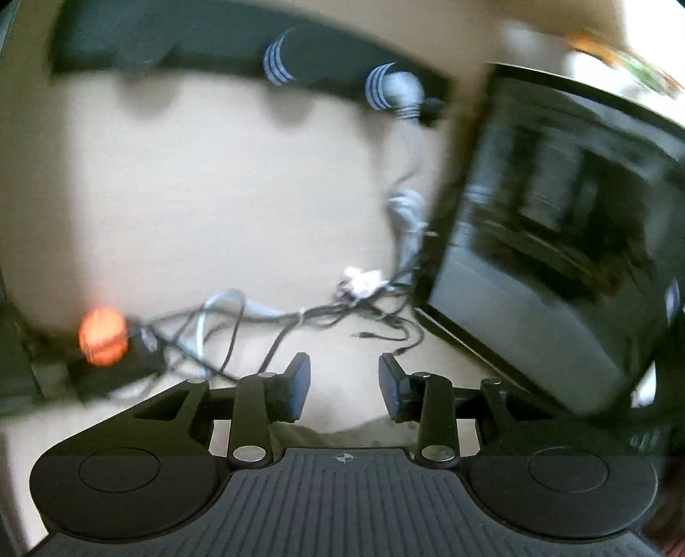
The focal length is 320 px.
I want to know how far the spot at <445, 329> is from the camera. Answer: 17.9 inches
What's the depth of the spot at <280, 465> in this frame? Answer: 2.3 inches
Which one is more distant from the lens: the spot at <195, 260> or the spot at <528, 430>? Answer: the spot at <195, 260>
Estimate the distance that separates the spot at <445, 329> and the spot at <328, 339>. Answer: 6.9 inches
Check: the spot at <555, 426> nearer than 5 inches to camera? Write 1 for yes and 0 for no. Answer: 1
